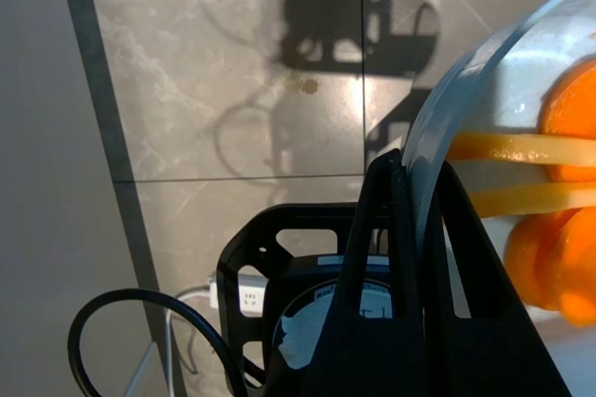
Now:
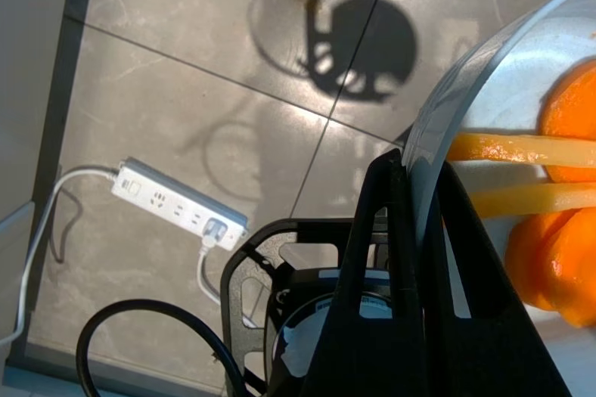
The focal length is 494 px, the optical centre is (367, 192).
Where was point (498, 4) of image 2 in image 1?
[476, 11]
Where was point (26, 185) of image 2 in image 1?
[144, 333]
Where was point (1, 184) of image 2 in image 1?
[124, 346]
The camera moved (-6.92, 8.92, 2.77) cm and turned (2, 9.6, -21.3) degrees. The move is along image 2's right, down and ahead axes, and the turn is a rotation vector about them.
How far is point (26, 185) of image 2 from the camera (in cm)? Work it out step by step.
Match in image 1: (144, 333)
Lens distortion: small
Corrected for the turn = (144, 333) rotated by (-2, -9.6, 21.3) degrees = (-11, 250)
Parallax in y = 250 - 185 = 65 px
Pixels from centre = 250 - 192 = 58 px
Depth = (focal length × move down - pixels from centre × move ahead) / parallax = (494 × 8.92 - 58 × 2.77) / 65 = (4406.48 - 160.66) / 65 = 4245.82 / 65 = 65.3 cm
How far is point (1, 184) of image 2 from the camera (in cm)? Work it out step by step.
Match in image 1: (124, 346)
Lens distortion: small
Corrected for the turn = (124, 346) rotated by (-2, -9.6, 21.3) degrees = (-40, 256)
Parallax in y = 256 - 184 = 72 px
Pixels from centre = 256 - 192 = 64 px
Depth = (focal length × move down - pixels from centre × move ahead) / parallax = (494 × 8.92 - 64 × 2.77) / 72 = (4406.48 - 177.28) / 72 = 4229.2 / 72 = 58.7 cm
